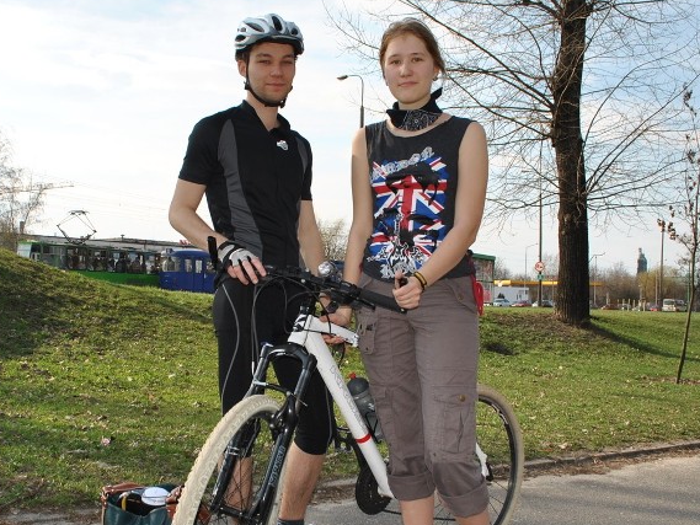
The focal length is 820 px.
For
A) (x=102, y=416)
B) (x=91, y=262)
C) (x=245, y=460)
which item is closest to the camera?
(x=245, y=460)

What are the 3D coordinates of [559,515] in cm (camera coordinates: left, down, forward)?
(-121, 147, 476)

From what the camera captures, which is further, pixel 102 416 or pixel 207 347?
pixel 207 347

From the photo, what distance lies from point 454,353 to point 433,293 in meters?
0.25

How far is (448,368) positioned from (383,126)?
3.53 feet

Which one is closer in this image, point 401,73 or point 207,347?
point 401,73

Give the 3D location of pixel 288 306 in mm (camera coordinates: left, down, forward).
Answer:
(267, 192, 3539)

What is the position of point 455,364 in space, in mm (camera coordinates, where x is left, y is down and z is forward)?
(-404, 392, 3153)

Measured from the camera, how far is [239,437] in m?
2.98

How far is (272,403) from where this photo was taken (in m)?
3.15

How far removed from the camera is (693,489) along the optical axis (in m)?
5.66

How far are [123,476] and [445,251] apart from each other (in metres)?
2.73

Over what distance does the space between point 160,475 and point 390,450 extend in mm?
2205

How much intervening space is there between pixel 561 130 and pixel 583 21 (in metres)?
2.21

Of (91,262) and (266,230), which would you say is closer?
(266,230)

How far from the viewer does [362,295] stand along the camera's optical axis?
10.5 feet

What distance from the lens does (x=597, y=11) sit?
1676 cm

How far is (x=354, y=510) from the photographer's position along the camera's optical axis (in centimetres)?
458

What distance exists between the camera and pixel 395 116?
343 centimetres

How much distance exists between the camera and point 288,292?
11.7ft

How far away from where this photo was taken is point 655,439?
296 inches

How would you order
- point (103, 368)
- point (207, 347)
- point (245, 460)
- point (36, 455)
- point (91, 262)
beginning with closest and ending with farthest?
point (245, 460), point (36, 455), point (103, 368), point (207, 347), point (91, 262)

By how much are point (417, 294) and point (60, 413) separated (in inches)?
192
